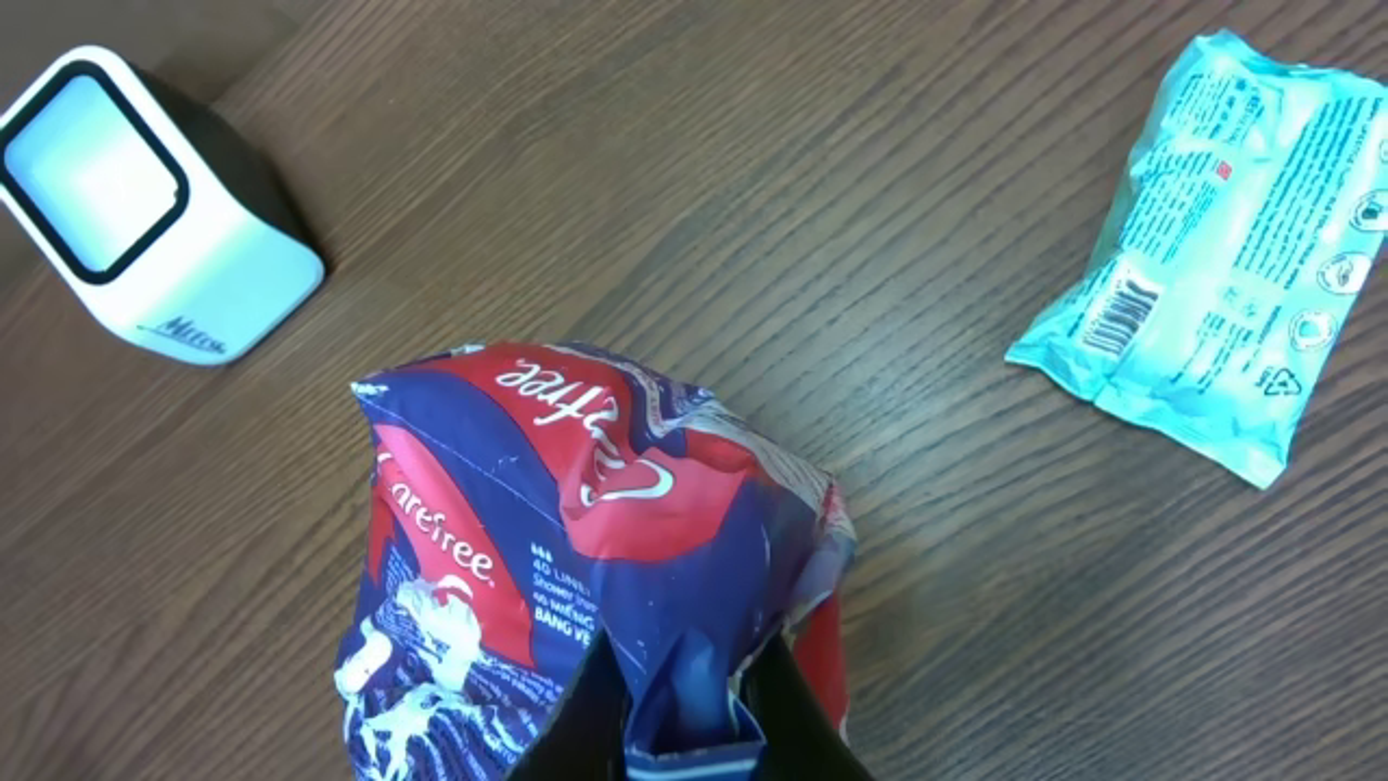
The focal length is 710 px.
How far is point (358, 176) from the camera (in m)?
0.369
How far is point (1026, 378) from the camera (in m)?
0.249
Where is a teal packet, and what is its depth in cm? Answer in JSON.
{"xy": [1204, 248], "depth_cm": 21.7}
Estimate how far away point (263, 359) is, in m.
0.365
